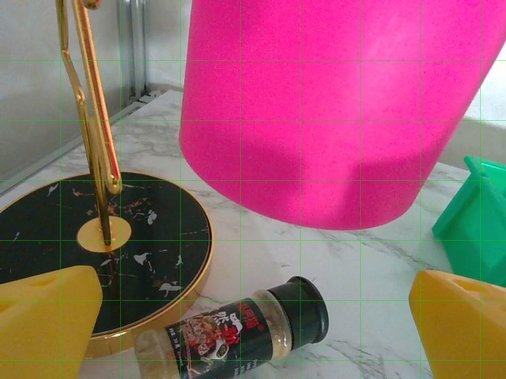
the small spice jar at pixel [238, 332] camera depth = 6.3 inches.
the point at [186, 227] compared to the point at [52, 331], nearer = The point at [52, 331].
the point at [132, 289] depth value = 7.4 inches.
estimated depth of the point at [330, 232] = 11.4 inches.
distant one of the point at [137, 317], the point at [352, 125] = The point at [137, 317].
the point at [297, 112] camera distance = 2.7 inches.
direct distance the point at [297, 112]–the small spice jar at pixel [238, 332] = 5.2 inches.
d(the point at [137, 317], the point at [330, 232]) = 7.2 inches.
